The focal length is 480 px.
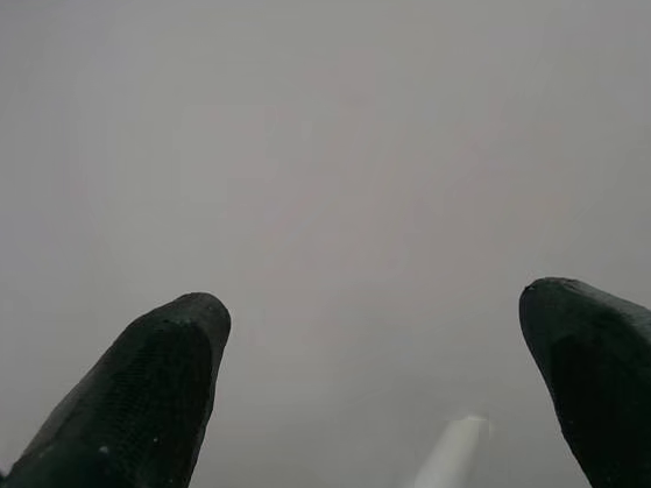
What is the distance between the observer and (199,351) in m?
0.08

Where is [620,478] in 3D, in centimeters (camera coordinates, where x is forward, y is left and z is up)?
(6.6, -4.2, -3.4)

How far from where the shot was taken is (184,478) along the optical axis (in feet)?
0.24

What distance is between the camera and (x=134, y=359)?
0.07m

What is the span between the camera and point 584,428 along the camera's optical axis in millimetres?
75

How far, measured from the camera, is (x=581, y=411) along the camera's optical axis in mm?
75

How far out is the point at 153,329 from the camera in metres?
0.08

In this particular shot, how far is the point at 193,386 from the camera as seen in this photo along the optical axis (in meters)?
0.08

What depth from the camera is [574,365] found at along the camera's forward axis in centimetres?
7.7

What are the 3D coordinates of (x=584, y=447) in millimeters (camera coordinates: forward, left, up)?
(75, -42, -33)

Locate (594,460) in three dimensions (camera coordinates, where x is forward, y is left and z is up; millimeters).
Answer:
(72, -42, -34)

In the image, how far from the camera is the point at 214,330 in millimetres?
91
